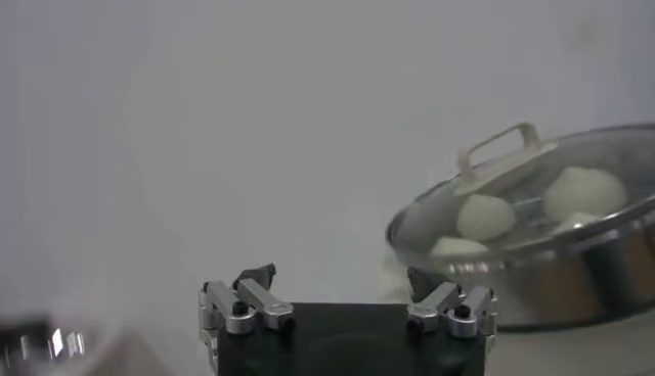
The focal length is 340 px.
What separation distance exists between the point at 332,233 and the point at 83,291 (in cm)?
42.9

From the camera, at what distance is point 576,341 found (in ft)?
0.82

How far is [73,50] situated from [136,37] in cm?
10.0

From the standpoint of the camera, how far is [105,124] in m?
0.54

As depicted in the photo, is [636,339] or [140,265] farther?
[140,265]

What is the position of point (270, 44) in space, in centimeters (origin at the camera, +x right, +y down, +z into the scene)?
(-9.0, -23.7, 53.5)

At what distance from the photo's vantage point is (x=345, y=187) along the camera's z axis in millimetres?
568

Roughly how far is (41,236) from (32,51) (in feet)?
0.96

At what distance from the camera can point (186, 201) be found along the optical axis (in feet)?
1.82

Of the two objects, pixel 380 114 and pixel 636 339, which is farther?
pixel 380 114

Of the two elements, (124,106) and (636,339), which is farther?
(124,106)

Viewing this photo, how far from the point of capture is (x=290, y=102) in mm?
547

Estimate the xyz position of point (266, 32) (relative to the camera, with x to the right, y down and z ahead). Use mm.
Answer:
(-97, -256, 532)

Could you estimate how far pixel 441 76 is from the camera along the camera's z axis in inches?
21.96

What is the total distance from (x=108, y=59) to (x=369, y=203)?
475mm

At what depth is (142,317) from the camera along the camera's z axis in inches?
22.51

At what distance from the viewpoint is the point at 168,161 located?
0.55 m

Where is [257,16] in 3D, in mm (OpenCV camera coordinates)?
(-111, -278, 529)

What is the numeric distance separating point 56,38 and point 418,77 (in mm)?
572

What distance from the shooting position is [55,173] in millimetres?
540

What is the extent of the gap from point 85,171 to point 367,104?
0.47 metres
